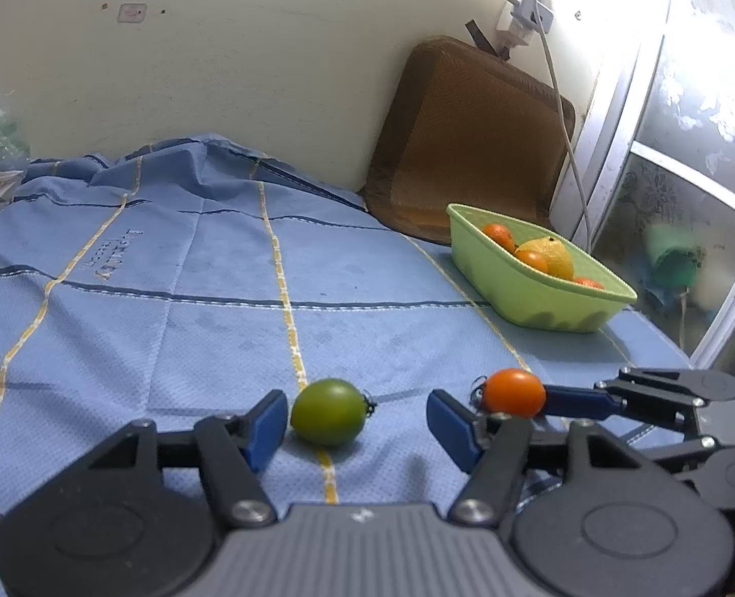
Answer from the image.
camera proximity pixel column 595, row 445 vs pixel column 97, row 261 ... Pixel column 595, row 445.
camera proximity pixel column 241, row 163 vs pixel column 185, row 267 ... Pixel column 185, row 267.
camera proximity pixel column 679, row 350 vs pixel column 141, row 234 ... Pixel column 141, row 234.
pixel column 238, row 258 depth from viewpoint ... 279 mm.
